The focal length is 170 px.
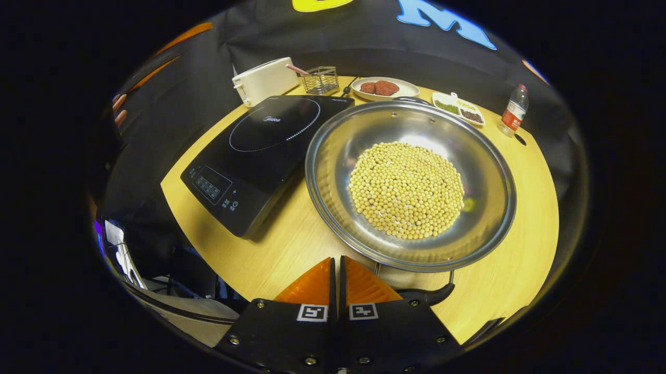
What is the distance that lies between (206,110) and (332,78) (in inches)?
32.96

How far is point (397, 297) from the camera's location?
75mm

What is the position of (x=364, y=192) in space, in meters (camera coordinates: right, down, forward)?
(0.039, 0.003, 0.214)

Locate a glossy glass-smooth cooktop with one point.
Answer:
(260, 150)

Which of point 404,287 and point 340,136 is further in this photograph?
point 340,136

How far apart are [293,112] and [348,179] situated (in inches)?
7.99

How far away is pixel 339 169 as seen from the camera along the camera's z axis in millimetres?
222

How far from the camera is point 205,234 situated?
0.217 m

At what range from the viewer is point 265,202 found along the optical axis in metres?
0.192

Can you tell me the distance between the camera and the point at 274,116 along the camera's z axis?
0.298 m

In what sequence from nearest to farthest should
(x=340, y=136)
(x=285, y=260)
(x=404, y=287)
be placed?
1. (x=404, y=287)
2. (x=285, y=260)
3. (x=340, y=136)

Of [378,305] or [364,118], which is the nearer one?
[378,305]

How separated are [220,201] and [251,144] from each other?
125 millimetres

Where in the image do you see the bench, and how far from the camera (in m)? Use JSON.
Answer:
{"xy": [291, 244], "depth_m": 0.202}

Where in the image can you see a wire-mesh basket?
[320,79]

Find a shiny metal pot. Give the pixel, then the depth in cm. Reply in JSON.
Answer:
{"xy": [411, 187], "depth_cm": 20.9}

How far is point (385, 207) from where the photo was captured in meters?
0.200

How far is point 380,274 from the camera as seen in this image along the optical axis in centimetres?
17.1

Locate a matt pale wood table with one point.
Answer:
(525, 208)

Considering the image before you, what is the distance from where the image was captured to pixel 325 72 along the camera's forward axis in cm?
34.9

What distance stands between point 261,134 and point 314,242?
227 mm

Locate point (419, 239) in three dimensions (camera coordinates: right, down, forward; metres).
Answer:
(0.100, 0.064, 0.172)
